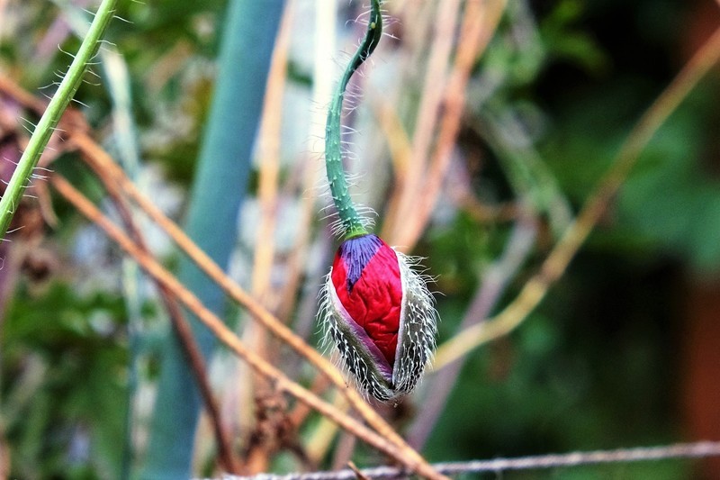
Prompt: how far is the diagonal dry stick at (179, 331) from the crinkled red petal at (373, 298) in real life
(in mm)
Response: about 67 mm

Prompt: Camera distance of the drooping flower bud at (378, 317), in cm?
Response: about 14.7 cm

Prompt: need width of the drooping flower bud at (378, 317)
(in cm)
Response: about 1.4 cm

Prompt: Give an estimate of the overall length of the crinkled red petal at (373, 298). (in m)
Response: about 0.016 m

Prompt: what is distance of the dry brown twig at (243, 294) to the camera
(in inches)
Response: about 8.1 in

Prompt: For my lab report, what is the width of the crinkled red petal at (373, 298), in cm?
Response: about 0.7 cm

